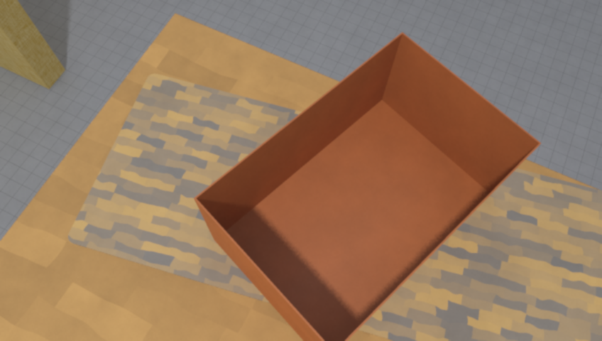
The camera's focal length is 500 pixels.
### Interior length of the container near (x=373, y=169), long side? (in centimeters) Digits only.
28.0

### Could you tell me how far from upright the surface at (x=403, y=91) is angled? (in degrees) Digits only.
0

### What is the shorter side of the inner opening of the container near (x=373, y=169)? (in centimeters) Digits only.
17.9

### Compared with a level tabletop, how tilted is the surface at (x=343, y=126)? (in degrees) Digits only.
90

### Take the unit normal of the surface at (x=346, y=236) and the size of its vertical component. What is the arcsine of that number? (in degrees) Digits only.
90

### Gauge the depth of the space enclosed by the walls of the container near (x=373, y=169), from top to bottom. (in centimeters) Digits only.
13.2

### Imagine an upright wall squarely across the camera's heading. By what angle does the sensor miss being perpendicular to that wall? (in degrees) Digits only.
24

